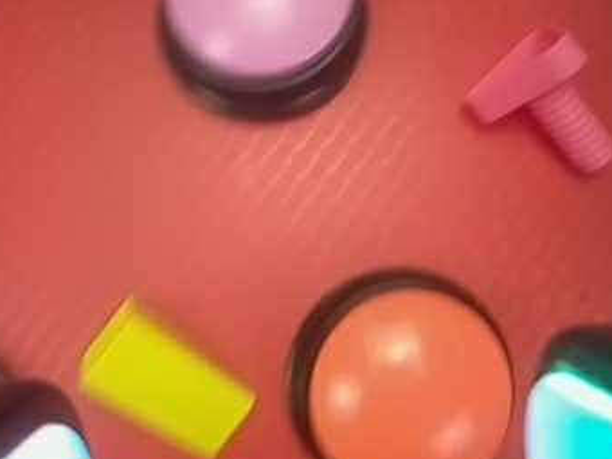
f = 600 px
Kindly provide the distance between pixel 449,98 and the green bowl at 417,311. I can't find the green bowl in this picture.
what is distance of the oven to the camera The camera can't see the oven from here.
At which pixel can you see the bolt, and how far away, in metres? 546,94, 0.229 meters
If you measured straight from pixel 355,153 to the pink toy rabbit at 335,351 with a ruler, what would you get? I can't answer that: there isn't a pink toy rabbit in the photo.
